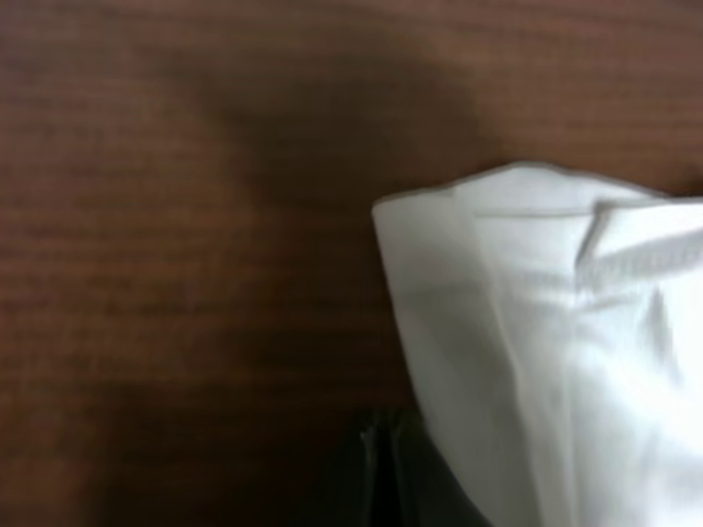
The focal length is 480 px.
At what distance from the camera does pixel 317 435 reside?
0.100 meters

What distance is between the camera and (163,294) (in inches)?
4.23

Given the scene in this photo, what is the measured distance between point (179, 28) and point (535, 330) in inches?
4.80

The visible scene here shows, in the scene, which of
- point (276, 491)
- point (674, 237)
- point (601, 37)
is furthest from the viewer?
point (601, 37)

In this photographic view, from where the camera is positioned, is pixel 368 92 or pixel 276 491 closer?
pixel 276 491

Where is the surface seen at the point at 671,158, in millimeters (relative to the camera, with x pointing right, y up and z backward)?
(95, 31, -133)

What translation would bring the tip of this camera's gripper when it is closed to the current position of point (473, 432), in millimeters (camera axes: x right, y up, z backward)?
(21, -3, -6)

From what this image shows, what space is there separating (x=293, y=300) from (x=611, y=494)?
8.2 cm

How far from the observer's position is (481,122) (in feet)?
0.432

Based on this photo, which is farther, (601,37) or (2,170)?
(601,37)

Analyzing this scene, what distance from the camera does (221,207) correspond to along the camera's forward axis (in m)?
0.116

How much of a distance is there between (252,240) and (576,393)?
0.082 metres

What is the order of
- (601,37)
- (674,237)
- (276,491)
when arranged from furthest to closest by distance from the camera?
1. (601,37)
2. (674,237)
3. (276,491)

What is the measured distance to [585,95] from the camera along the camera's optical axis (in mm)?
139

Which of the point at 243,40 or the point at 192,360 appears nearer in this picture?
the point at 192,360

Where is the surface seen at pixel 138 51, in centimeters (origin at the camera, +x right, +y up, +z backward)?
(-5.6, 5.6, -12.8)

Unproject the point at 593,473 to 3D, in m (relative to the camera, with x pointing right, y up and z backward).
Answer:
(0.053, -0.046, -0.100)

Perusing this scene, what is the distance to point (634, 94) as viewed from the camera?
14.1 cm

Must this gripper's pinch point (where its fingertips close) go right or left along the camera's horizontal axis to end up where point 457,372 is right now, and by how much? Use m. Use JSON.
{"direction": "right", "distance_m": 0.018}

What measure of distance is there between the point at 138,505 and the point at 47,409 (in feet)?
0.087

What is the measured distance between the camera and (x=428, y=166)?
125 mm

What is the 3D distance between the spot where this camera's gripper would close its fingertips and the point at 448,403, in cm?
1.7

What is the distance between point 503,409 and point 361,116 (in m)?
0.082

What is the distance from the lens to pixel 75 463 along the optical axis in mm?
95

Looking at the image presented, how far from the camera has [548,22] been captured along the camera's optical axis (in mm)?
147

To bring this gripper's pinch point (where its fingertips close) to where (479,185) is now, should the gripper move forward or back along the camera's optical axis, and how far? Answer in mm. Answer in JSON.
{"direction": "forward", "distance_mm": 24}

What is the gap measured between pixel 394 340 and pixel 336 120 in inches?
2.37
